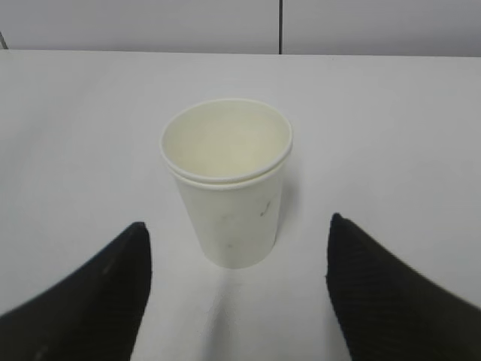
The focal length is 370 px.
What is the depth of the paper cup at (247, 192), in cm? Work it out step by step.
Actual span ≈ 10.2 cm
Edge pixels: (210, 102), (271, 247)
Span in the image = √((271 − 210)² + (247 − 102)²) = 157 px
Distance from the camera = focal length × actual span ÷ span in the image = 370 × 10.2 ÷ 157 = 24.0 cm
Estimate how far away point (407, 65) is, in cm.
42.8
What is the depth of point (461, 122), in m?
0.341
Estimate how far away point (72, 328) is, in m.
0.068
